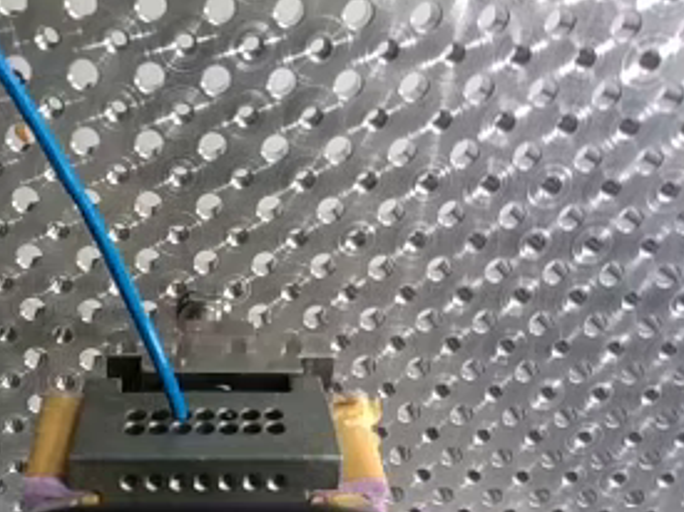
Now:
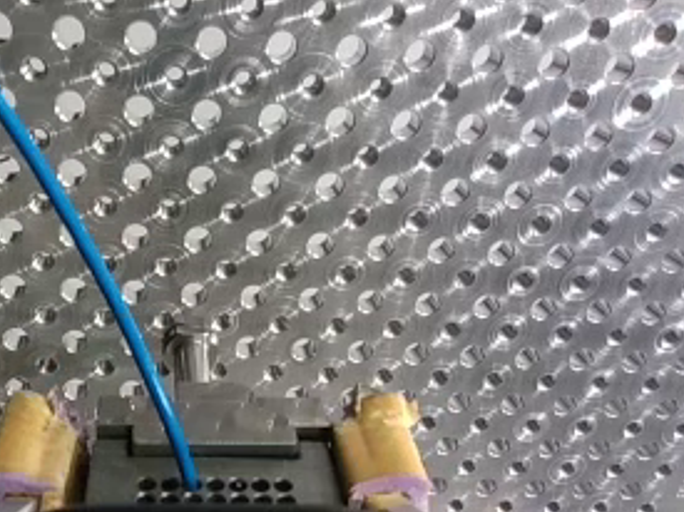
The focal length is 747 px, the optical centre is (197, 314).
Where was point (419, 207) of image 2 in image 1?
[428, 170]
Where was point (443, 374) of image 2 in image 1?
[456, 340]
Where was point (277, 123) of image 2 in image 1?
[286, 88]
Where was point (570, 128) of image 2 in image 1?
[577, 87]
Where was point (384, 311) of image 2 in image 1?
[395, 277]
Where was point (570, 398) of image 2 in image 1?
[586, 364]
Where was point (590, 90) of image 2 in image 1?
[596, 49]
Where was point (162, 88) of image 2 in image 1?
[172, 54]
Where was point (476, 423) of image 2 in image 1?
[490, 391]
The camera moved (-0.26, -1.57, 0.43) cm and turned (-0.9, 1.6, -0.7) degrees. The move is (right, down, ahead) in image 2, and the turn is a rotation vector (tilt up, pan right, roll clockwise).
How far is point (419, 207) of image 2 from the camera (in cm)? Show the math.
Match in image 1: (428, 170)
Lens distortion: small
Corrected for the turn = (428, 170) rotated by (0.9, -1.6, 0.7) degrees = (408, 162)
Parallax in y = 162 - 207 = -45 px
Pixels from centre = 162 - 314 = -152 px
Depth = (focal length × move down - pixels from centre × move ahead) / parallax = (747 × (-1.57) - (-152) × 0.43) / (-45) = (-1172.79 - (-65.36)) / (-45) = -1107.43 / (-45) = 24.6 cm
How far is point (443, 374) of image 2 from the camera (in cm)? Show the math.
Match in image 1: (456, 340)
Lens distortion: small
Corrected for the turn = (456, 340) rotated by (0.9, -1.6, 0.7) degrees = (432, 331)
Parallax in y = 331 - 374 = -43 px
Pixels from centre = 331 - 314 = 17 px
Depth = (focal length × move down - pixels from centre × move ahead) / parallax = (747 × (-1.57) - 17 × 0.43) / (-43) = (-1172.79 - 7.31) / (-43) = -1180.1 / (-43) = 27.4 cm
